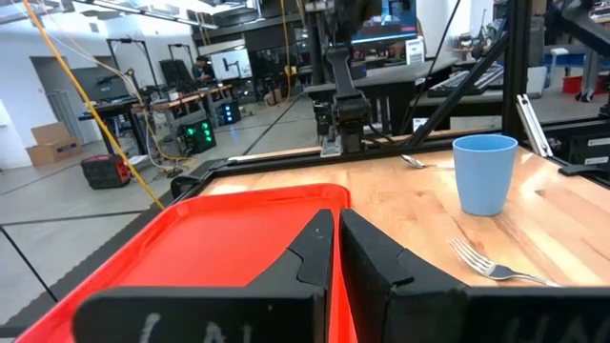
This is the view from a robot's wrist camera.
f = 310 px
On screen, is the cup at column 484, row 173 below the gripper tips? no
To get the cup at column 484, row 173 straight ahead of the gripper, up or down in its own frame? down
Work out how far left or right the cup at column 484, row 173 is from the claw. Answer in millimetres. 221 mm right
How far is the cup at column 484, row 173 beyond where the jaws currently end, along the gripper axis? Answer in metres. 0.284 m
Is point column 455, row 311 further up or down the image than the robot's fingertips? down
